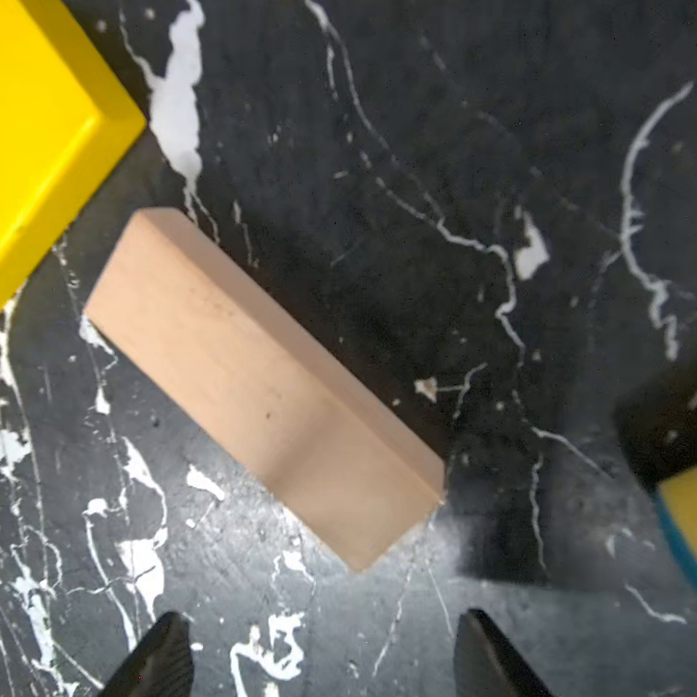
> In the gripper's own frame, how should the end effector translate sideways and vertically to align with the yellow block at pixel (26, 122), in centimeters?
left: 5.5 and up: 8.5
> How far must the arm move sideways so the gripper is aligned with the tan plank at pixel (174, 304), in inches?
left: 1.1
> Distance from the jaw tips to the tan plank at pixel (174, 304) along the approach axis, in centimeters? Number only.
2.2
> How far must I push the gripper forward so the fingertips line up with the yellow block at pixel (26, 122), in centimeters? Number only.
3.3
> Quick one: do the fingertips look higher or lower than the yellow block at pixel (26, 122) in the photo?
lower
